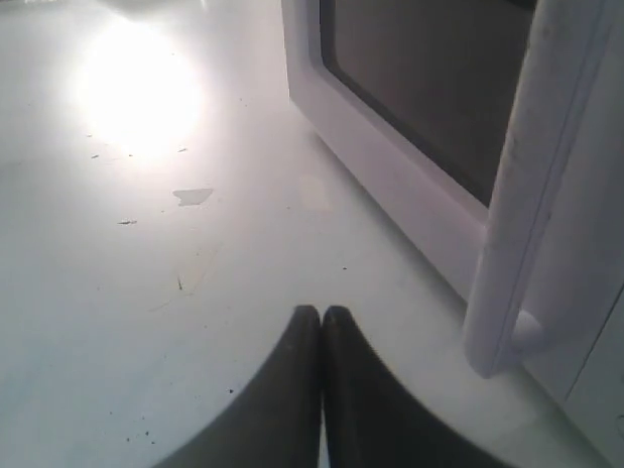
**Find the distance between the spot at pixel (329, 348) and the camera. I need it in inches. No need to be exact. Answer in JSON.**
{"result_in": 4}

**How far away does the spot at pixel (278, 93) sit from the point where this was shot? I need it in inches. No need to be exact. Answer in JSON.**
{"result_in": 21}

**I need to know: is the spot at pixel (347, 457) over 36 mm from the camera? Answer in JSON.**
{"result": true}

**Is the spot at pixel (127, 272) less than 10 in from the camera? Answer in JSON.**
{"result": false}

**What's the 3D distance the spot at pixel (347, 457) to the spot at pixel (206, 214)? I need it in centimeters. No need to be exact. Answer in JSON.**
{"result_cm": 32}

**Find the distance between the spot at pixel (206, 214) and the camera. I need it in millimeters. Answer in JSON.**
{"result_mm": 371}

